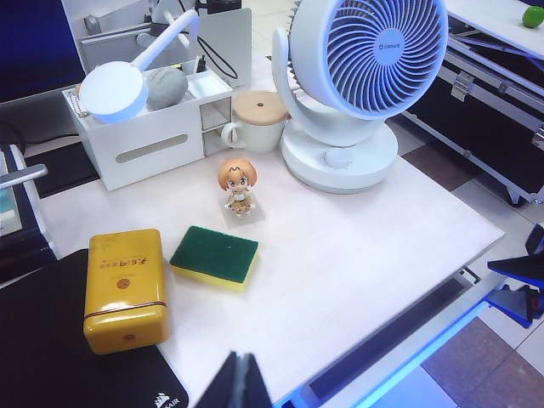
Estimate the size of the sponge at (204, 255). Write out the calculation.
Actual size ≈ 10.5 cm
Opposite edges: (176, 248), (250, 267)
Size in the image = √((250 - 176)² + (267 - 248)²) = 76 px
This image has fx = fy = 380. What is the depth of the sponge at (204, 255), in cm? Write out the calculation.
Depth = focal length × actual size / size in the image = 380 × 10.5 / 76 = 52.5 cm
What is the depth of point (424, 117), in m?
2.018
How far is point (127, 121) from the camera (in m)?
0.572
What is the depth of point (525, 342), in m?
1.319
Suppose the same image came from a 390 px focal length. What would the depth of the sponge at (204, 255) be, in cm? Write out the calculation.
Depth = focal length × actual size / size in the image = 390 × 10.5 / 76 = 53.9 cm
